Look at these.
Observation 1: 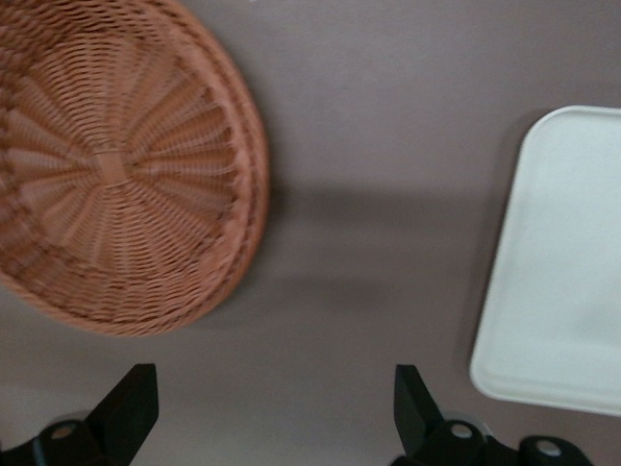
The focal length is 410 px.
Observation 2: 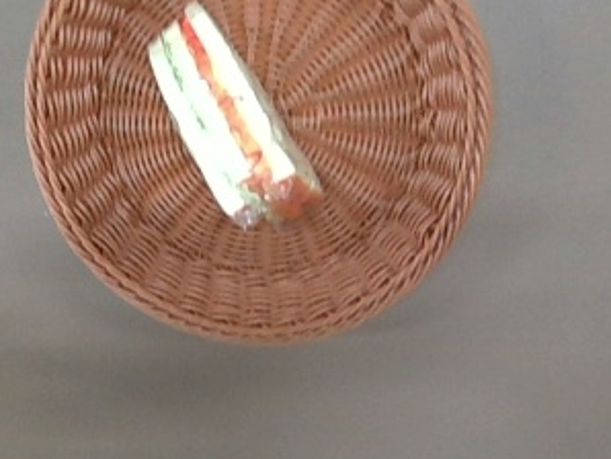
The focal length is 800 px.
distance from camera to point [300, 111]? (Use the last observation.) About 54.3 cm.
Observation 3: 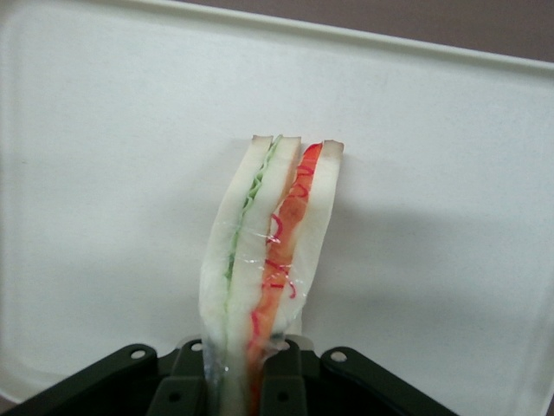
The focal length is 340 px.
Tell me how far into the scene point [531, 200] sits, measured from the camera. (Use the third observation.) The depth is 20.2 cm.
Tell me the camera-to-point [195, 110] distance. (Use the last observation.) Maybe 19.8 cm.
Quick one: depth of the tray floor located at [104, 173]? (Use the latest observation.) Close to 20.8 cm.
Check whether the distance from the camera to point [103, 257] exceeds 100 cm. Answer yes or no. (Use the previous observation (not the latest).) no
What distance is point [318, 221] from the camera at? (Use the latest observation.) Maybe 13.2 cm.
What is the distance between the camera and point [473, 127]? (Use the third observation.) It's about 19.5 cm away.
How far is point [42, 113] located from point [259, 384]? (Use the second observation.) They're about 25.3 cm apart.
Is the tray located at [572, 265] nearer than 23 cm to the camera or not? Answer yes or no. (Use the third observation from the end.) no
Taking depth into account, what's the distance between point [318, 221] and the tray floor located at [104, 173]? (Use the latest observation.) Estimated: 14.9 cm.
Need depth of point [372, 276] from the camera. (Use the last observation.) Point [372, 276] sits about 21.4 cm away.
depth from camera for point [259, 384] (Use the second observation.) Around 60.6 cm.
